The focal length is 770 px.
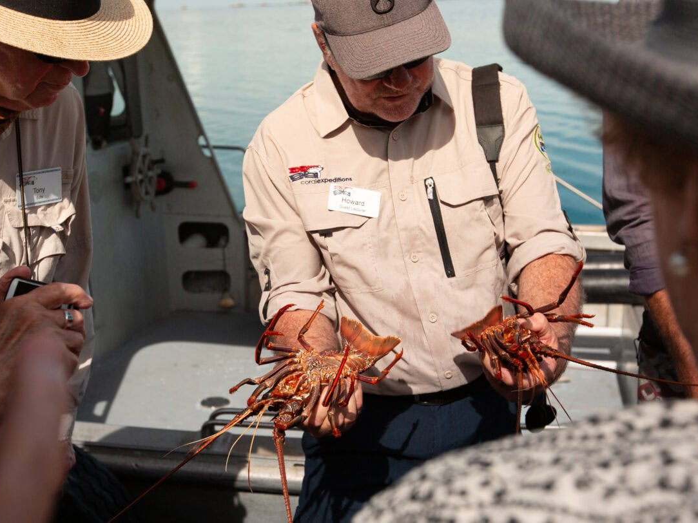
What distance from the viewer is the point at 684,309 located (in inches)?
35.1

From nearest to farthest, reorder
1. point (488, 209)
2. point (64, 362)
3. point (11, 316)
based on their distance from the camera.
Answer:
point (64, 362) < point (11, 316) < point (488, 209)

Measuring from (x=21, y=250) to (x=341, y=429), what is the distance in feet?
4.10

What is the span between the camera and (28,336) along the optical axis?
2.03 m

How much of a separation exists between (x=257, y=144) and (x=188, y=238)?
136 inches

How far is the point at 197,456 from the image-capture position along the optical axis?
10.7ft

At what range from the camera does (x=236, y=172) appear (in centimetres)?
1289

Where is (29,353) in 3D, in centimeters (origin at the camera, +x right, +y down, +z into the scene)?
(-59, 17, 142)

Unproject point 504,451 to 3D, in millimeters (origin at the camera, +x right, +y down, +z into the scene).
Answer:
(183, 223, 904)

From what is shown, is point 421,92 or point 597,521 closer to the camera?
point 597,521

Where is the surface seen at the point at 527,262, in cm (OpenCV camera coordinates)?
(56, 0, 243)

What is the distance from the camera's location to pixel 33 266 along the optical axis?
2.68 meters

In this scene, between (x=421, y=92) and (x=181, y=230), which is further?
(x=181, y=230)

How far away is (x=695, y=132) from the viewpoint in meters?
0.75

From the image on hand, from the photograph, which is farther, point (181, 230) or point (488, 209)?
point (181, 230)

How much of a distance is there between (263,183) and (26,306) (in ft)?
2.73

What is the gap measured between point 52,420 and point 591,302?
398 cm

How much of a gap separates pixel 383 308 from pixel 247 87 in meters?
15.2

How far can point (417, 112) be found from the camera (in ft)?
8.28

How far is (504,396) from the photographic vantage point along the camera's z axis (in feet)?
8.17

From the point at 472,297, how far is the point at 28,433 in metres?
1.48

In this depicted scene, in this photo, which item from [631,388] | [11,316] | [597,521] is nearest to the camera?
[597,521]

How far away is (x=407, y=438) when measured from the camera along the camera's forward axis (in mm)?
2479
